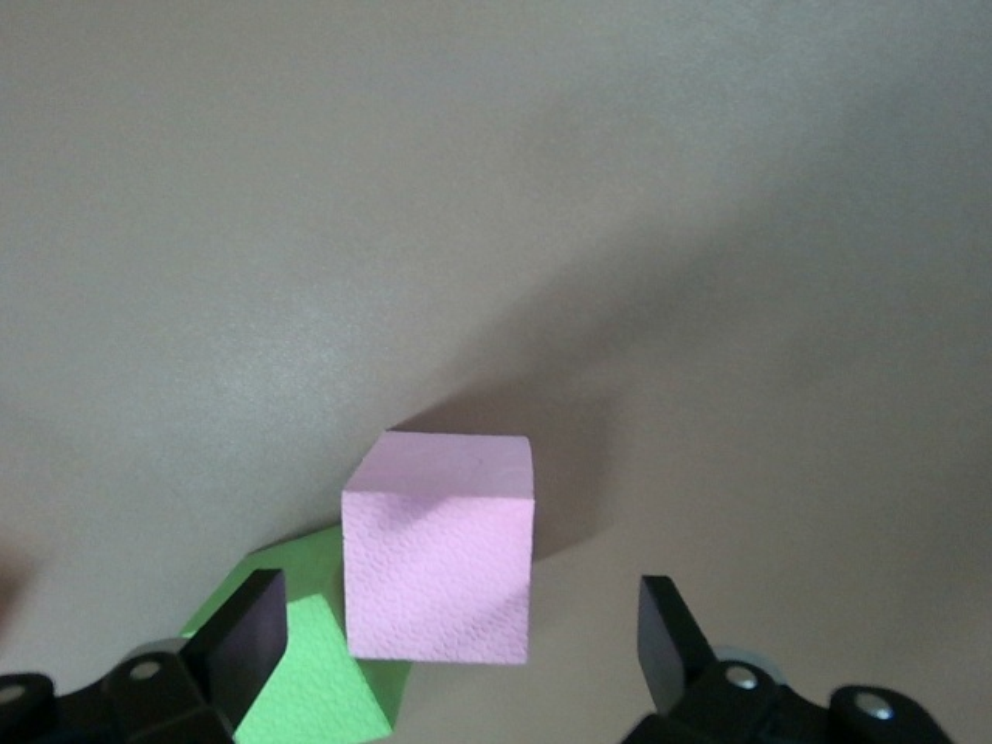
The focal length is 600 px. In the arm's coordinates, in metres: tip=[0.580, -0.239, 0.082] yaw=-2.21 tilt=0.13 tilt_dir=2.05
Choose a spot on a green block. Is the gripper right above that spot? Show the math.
Green block: pixel (326, 696)
Spot straight below the gripper: (472, 558)
Offset right in the picture ≈ -0.054 m
Offset up in the picture ≈ -0.056 m
Picture right, in the arm's axes = (cos(yaw), sin(yaw)) = (cos(-2.21), sin(-2.21)) = (-0.597, -0.803)
Picture up, in the arm's axes = (-sin(yaw), cos(yaw)) = (0.803, -0.597)
Move = offset right × picture right + offset up × picture up = -0.054 × (-0.597, -0.803) + (-0.056) × (0.803, -0.597) = (-0.013, 0.077) m
New position = tip + move = (0.580, -0.239) + (-0.013, 0.077) = (0.567, -0.162) m
Distance to move = √((-0.013)² + 0.077²) = 0.078 m
Lined up (within 0.02 m)? 0.078 ≥ 0.02, so no
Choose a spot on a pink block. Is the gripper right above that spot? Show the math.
Pink block: pixel (436, 504)
Spot straight below the gripper: (472, 558)
Offset right in the picture ≈ -0.011 m
Offset up in the picture ≈ 0.018 m
Picture right, in the arm's axes = (cos(yaw), sin(yaw)) = (cos(-2.21), sin(-2.21)) = (-0.597, -0.803)
Picture up, in the arm's axes = (-sin(yaw), cos(yaw)) = (0.803, -0.597)
Move = offset right × picture right + offset up × picture up = -0.011 × (-0.597, -0.803) + 0.018 × (0.803, -0.597) = (0.021, -0.002) m
New position = tip + move = (0.580, -0.239) + (0.021, -0.002) = (0.601, -0.241) m
Distance to move = √(0.021² + (-0.002)²) = 0.021 m
Lined up (within 0.02 m)? 0.021 ≥ 0.02, so no
